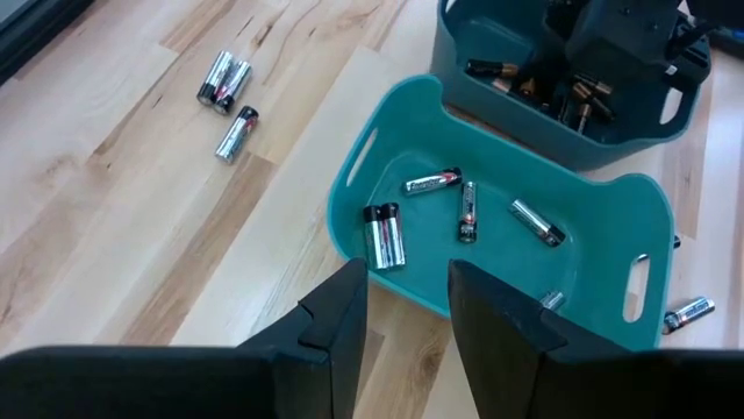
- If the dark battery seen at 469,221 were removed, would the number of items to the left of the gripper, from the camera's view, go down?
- no
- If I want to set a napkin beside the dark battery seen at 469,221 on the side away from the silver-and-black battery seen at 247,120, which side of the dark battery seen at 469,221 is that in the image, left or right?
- right
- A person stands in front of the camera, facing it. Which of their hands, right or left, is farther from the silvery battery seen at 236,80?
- left
